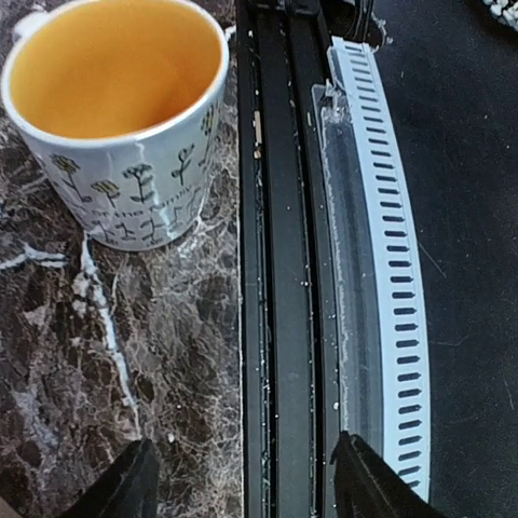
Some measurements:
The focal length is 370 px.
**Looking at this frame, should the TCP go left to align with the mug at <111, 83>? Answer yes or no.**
Yes

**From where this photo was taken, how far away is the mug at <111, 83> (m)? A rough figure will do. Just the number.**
0.17

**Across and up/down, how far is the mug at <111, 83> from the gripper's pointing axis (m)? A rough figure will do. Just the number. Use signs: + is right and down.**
[-0.07, -0.10]

